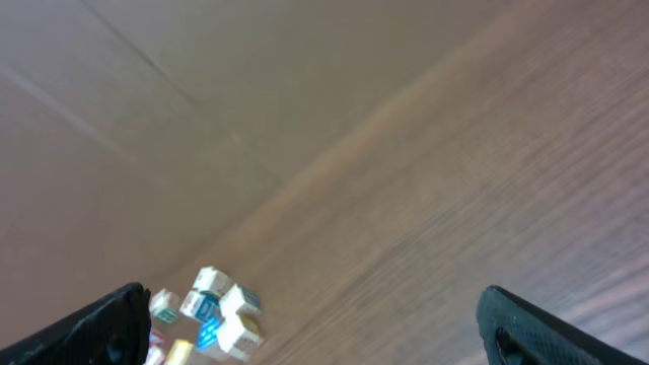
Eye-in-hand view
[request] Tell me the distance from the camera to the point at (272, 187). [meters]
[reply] 0.566 m
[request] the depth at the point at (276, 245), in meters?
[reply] 0.453 m
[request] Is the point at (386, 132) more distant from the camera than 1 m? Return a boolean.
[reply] false
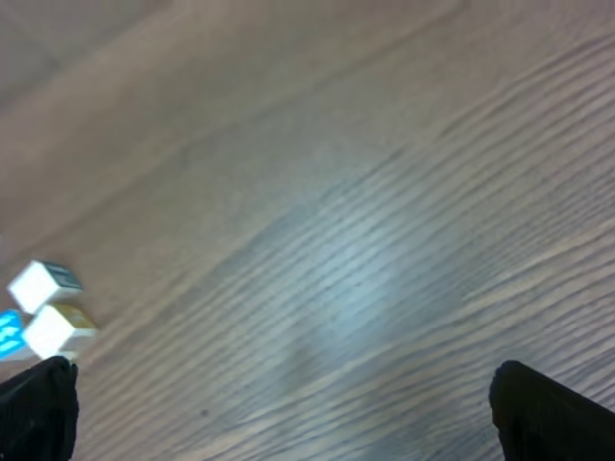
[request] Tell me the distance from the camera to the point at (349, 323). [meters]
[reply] 0.300 m
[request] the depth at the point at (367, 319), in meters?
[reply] 0.299 m
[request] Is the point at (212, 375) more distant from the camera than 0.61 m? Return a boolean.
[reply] false
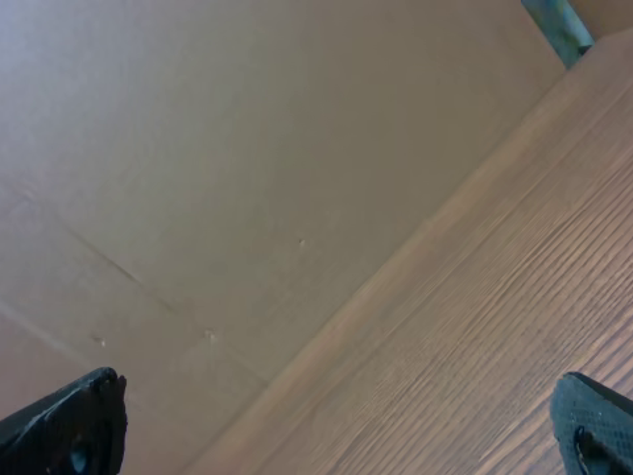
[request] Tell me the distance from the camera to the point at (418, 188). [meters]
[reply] 0.622 m
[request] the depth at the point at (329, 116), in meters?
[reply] 0.591 m
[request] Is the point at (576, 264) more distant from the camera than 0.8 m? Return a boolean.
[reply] false
